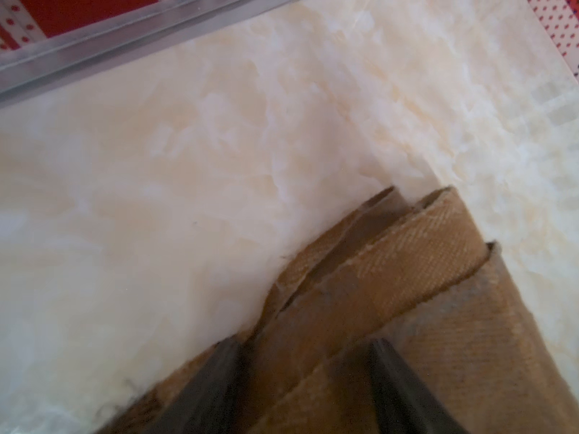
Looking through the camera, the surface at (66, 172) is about 96 millimeters away.
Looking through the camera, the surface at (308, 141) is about 126 millimeters away.
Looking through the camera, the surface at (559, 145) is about 200 millimeters away.
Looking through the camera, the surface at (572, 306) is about 168 millimeters away.
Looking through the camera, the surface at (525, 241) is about 164 millimeters away.
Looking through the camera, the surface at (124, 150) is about 102 millimeters away.
